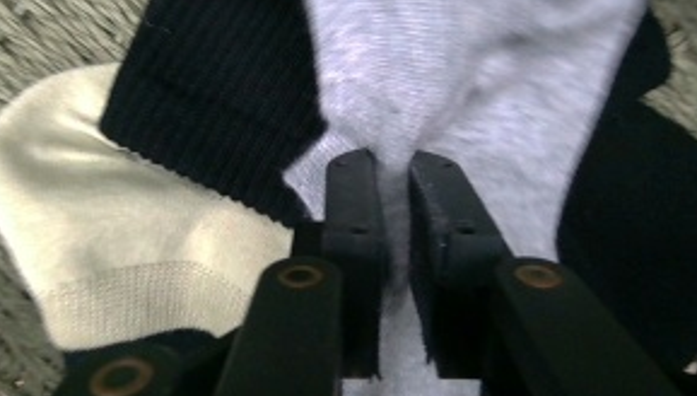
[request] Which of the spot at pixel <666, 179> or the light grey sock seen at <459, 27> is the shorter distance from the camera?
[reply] the light grey sock seen at <459, 27>
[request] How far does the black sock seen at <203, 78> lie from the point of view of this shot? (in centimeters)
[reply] 11.8 cm
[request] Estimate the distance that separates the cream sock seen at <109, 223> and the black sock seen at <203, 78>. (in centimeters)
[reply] 4.0 cm
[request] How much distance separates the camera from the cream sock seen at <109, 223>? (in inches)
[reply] 4.8 in
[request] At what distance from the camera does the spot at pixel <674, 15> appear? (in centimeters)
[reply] 13.3 cm
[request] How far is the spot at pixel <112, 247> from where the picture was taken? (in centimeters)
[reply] 12.3 cm
